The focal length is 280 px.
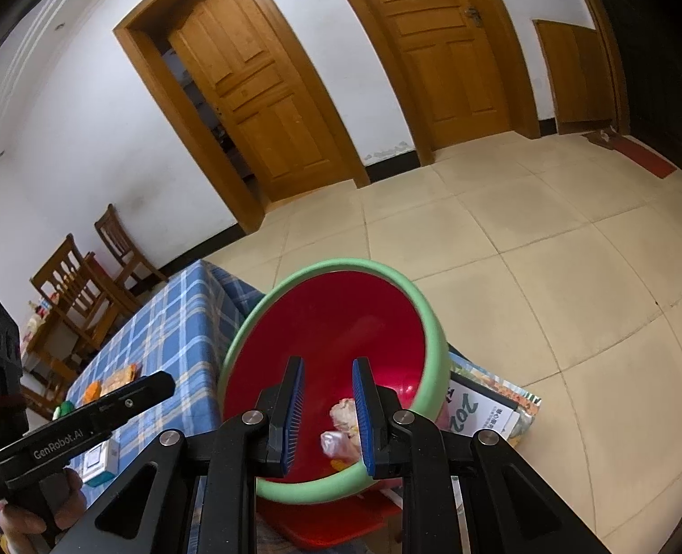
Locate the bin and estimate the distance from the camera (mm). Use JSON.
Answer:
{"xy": [431, 327], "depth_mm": 202}

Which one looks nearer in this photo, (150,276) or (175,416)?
(175,416)

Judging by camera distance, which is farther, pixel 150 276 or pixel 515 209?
pixel 150 276

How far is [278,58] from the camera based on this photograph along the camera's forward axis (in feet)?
4.392

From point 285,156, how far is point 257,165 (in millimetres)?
264

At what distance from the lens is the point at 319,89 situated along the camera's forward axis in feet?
4.409

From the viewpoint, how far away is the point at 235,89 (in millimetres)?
1559

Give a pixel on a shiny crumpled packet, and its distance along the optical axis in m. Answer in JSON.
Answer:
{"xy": [333, 443], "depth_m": 0.347}

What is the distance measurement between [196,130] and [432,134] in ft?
5.312

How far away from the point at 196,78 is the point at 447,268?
2.180 metres

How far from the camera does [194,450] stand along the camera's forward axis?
0.061m

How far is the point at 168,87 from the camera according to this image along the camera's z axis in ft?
4.111

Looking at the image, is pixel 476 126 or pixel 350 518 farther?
pixel 476 126

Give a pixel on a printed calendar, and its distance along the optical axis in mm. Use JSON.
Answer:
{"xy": [485, 408], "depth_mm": 337}

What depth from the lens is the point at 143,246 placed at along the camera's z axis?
2003mm

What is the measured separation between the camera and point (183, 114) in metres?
1.388

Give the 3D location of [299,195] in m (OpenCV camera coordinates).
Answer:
(-0.328, -0.657, 2.134)

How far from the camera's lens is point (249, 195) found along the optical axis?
200.6 cm

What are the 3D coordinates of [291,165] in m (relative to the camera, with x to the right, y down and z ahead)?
(-0.366, -0.853, 1.963)

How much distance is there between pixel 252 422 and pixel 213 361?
0.754 ft
